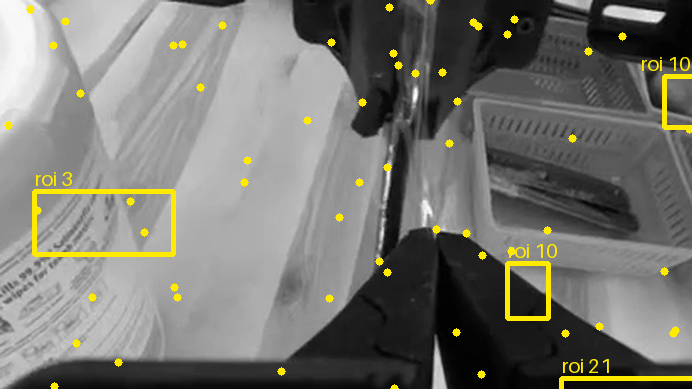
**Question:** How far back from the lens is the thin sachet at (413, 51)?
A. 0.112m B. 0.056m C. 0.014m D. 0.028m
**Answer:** A

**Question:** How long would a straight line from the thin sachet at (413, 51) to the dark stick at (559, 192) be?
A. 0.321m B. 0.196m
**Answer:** A

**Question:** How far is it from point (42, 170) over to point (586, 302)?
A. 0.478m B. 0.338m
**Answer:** B

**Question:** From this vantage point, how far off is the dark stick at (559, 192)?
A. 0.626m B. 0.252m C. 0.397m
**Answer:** C

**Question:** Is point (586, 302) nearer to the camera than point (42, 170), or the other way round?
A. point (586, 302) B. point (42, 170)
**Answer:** B

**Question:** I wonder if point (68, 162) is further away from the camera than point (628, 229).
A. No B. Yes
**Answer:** A

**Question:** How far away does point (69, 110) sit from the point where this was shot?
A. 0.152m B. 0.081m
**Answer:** A

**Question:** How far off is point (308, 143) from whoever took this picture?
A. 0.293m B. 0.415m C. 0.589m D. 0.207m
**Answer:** B

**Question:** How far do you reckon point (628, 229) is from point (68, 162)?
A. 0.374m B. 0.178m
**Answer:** A

